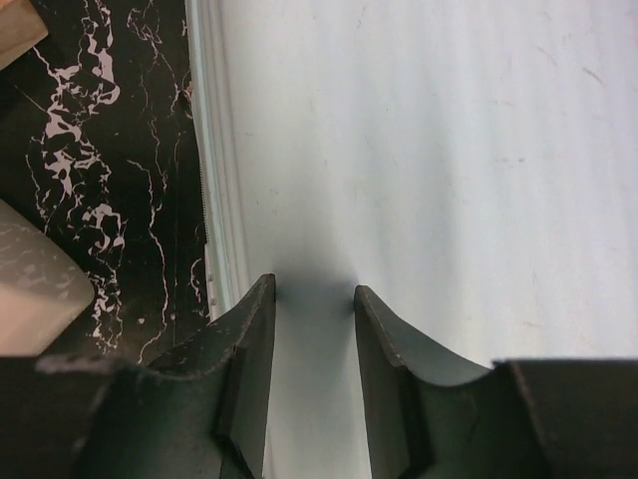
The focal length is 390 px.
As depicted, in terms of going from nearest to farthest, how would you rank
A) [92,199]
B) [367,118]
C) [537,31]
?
[367,118]
[537,31]
[92,199]

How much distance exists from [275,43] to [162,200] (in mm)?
265

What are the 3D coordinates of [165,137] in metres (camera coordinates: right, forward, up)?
(-0.148, 0.366, 0.100)

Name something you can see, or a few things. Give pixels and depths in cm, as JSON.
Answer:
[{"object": "pale mint-blue ribbed hard-shell suitcase", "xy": [449, 150], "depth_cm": 15.0}, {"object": "black white-veined marble bench", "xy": [111, 150], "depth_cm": 35.1}]

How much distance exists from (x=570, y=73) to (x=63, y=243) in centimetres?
37.9

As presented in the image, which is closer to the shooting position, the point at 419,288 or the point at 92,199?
the point at 419,288

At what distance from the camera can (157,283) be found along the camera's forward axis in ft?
1.166

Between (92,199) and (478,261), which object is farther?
(92,199)

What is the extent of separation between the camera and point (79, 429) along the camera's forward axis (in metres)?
0.034

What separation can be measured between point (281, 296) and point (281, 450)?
2.31 inches

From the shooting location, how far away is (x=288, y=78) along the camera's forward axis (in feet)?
0.444

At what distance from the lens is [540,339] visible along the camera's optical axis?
0.162 meters

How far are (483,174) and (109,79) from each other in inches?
13.82

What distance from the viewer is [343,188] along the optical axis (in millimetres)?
139

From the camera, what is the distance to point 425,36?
0.490 feet

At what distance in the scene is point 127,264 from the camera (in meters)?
0.349

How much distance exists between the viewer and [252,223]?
140 millimetres

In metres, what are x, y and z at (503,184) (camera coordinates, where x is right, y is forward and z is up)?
(0.073, 0.157, 0.024)
